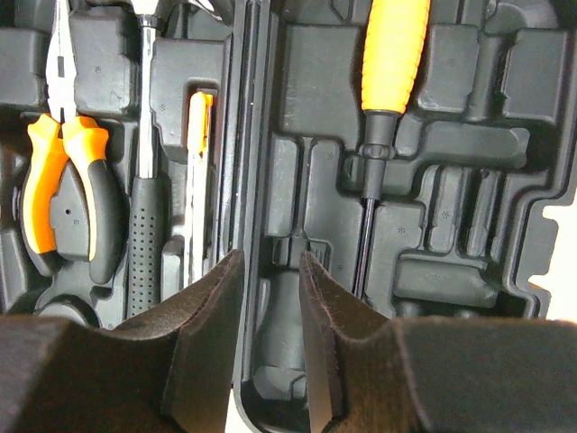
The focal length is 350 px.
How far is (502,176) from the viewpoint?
0.166 metres

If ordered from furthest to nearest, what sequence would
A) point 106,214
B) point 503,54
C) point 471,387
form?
point 106,214, point 503,54, point 471,387

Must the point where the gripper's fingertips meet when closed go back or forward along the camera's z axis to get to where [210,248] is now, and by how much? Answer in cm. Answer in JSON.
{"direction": "forward", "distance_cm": 3.8}

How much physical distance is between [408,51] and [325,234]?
9.3 centimetres

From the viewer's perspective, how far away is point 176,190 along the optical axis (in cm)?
20.2

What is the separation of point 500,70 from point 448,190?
2.34 inches

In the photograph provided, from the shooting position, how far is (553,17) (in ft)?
0.540

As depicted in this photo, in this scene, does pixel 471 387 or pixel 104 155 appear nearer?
pixel 471 387

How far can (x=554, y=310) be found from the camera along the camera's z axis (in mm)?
165

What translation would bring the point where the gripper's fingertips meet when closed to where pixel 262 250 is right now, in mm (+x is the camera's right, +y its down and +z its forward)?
(-6, -1, 38)

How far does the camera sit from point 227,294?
0.110 m

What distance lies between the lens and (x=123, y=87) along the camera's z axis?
17.9cm

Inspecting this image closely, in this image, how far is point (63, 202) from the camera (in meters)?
0.199

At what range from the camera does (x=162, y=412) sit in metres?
0.061

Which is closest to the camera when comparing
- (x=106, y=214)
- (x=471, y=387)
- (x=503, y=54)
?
(x=471, y=387)

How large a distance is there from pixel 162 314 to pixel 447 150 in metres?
0.160

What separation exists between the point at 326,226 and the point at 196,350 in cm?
11.6

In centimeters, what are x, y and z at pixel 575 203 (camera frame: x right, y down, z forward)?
(13.2, -0.5, 15.8)

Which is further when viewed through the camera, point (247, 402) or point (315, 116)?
point (247, 402)

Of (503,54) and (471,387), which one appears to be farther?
(503,54)

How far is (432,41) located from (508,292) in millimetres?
125

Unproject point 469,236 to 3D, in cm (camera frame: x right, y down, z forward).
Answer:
(9.0, 1.1, 17.1)

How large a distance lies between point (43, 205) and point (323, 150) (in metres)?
0.162

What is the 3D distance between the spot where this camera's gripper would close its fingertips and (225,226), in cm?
4.0

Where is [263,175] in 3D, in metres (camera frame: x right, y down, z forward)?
(-0.011, -0.019, 0.176)

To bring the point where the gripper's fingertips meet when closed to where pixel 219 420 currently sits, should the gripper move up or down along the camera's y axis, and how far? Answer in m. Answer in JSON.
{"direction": "down", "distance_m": 0.040}

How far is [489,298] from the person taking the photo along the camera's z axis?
0.189m
